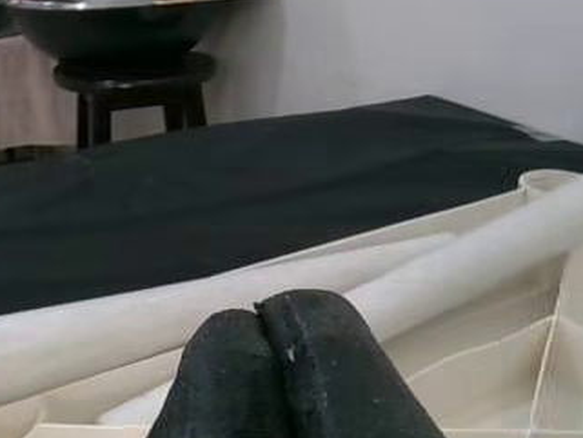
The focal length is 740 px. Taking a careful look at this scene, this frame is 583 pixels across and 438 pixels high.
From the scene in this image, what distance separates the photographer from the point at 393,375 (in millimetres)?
81

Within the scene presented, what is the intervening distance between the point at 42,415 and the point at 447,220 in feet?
0.929

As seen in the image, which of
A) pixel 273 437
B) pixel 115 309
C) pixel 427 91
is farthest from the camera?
pixel 427 91

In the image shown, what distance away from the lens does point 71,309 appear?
1.040 ft

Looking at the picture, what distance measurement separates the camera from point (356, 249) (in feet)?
1.418

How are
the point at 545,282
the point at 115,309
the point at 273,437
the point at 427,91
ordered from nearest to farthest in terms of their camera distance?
the point at 273,437 → the point at 115,309 → the point at 545,282 → the point at 427,91

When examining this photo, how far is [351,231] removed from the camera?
20.92 inches

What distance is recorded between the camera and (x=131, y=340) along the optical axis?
1.049ft

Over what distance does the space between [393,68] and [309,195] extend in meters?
0.385

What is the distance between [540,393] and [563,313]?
58 mm

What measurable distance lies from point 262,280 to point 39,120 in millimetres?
1082

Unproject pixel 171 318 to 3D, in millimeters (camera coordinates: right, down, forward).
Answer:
(-55, 46, 334)

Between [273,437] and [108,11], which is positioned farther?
[108,11]

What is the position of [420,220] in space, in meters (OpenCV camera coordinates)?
(0.079, 0.002, 0.467)

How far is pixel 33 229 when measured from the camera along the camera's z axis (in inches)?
20.52

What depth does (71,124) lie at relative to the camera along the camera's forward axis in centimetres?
136.6

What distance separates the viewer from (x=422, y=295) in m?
0.369

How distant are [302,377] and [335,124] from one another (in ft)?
2.329

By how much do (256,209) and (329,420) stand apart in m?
0.499

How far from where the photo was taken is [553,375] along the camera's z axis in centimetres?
36.0

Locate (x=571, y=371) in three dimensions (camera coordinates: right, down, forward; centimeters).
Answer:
(13.2, 7.3, 36.4)

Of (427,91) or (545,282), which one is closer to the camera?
(545,282)

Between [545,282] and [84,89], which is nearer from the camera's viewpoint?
[545,282]
